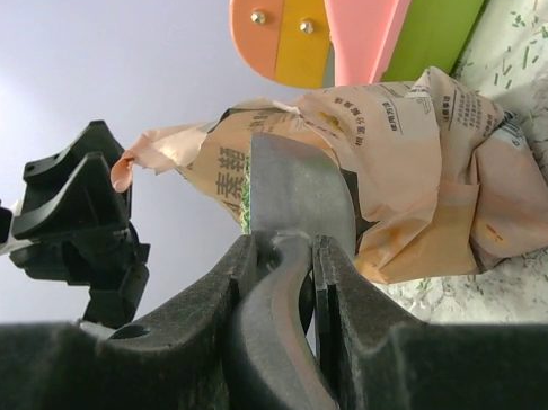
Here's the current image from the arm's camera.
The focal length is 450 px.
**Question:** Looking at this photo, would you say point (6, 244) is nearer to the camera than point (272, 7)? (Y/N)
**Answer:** Y.

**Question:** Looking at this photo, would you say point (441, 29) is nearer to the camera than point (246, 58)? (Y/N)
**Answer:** Y.

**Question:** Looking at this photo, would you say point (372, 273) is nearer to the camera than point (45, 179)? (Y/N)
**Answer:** Y.

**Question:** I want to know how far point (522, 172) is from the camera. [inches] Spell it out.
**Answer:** Ten inches.

